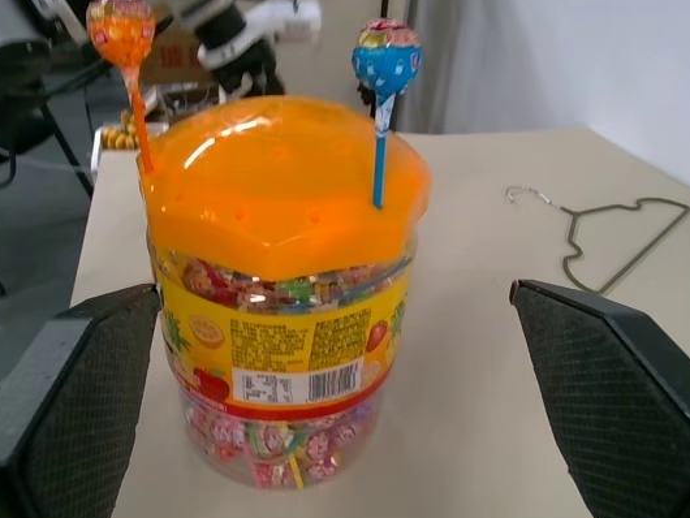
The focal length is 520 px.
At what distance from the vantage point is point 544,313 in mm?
94

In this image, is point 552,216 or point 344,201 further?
point 552,216

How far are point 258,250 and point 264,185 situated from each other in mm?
29

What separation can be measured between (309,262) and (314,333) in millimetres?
36

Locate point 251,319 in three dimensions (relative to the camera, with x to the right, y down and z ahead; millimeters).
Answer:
(-38, 25, 209)

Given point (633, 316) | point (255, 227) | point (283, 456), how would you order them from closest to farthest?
point (633, 316)
point (255, 227)
point (283, 456)

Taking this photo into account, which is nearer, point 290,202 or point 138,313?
point 138,313

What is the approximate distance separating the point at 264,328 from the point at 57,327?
14.3 centimetres

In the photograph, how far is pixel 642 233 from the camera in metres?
0.57

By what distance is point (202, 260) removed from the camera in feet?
0.66

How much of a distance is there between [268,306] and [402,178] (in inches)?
3.04

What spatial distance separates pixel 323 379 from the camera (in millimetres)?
234

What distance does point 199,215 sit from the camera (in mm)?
194

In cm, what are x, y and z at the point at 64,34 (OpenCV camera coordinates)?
(-18.1, -14.5, 31.9)

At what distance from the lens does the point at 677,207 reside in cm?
63.1

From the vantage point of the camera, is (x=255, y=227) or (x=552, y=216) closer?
(x=255, y=227)

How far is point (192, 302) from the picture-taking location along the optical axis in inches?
8.42

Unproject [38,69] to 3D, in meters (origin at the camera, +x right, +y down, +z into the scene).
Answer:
(-0.203, -0.126, 0.328)

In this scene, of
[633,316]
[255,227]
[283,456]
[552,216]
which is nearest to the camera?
[633,316]

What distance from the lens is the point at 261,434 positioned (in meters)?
0.26

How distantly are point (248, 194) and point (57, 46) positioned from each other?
0.740 feet

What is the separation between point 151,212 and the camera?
20.7cm

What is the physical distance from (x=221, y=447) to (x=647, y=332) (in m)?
0.25
